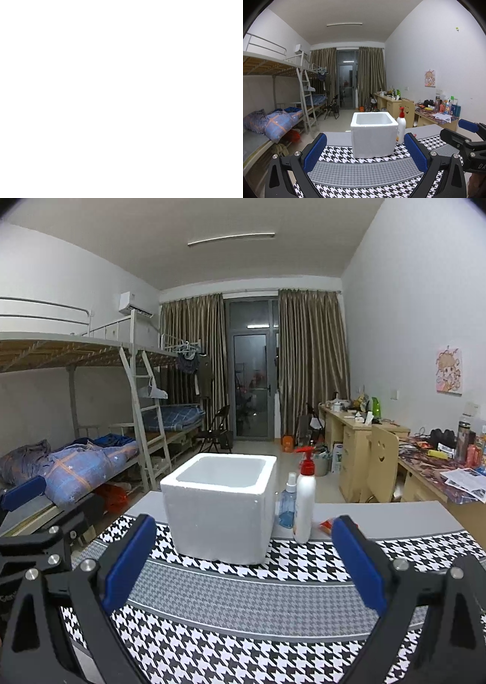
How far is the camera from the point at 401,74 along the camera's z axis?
2513 mm

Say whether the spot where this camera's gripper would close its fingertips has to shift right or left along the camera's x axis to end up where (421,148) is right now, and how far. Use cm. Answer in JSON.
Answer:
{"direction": "right", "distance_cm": 5.7}

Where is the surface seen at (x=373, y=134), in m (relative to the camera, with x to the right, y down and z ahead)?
(0.029, 0.103, 0.330)

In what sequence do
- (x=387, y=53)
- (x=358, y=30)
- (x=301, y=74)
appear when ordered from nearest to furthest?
(x=301, y=74) → (x=358, y=30) → (x=387, y=53)

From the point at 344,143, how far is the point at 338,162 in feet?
0.488

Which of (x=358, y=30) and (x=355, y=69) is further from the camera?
(x=355, y=69)

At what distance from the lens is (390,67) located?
3.221 m

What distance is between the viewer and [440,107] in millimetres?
1026

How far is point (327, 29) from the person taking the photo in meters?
2.280

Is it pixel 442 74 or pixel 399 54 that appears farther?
pixel 399 54

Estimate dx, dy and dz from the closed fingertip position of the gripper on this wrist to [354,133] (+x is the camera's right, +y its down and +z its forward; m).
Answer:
(-0.036, 0.062, 0.195)

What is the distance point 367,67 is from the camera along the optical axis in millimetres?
3689

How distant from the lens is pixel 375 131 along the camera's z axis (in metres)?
0.327

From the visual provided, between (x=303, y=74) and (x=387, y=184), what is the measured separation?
2940mm

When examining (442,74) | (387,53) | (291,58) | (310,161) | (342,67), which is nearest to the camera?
(310,161)

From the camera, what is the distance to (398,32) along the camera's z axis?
85.89 inches

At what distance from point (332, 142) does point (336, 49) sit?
4040 mm

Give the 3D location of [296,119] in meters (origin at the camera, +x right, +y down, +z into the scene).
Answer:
(-1.221, 0.229, 1.327)

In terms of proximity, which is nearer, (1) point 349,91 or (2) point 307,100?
(2) point 307,100

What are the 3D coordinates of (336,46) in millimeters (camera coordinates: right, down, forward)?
(-1236, -2572, 3348)

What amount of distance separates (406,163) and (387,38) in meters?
4.216

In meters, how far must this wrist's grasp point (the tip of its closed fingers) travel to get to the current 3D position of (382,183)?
0.248

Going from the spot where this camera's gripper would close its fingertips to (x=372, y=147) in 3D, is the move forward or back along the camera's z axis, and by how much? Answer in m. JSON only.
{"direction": "forward", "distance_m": 0.214}

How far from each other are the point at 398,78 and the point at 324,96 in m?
2.772

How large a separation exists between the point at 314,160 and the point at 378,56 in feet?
13.982

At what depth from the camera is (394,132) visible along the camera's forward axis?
33.1 centimetres

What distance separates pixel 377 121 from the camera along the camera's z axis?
1.583ft
